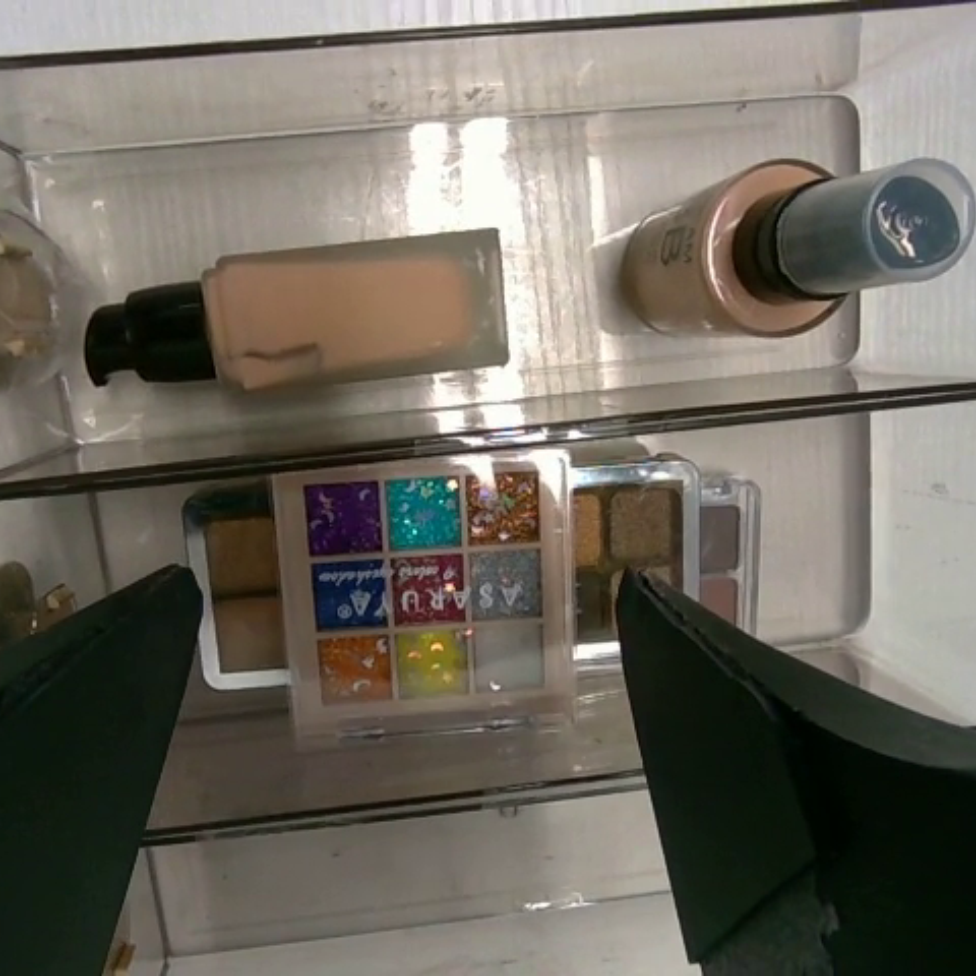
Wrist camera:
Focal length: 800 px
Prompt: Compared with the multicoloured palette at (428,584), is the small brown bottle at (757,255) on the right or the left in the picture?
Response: Right

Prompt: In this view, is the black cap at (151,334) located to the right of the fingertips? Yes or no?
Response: No

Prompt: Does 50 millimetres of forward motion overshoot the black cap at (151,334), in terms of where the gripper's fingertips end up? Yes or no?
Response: No

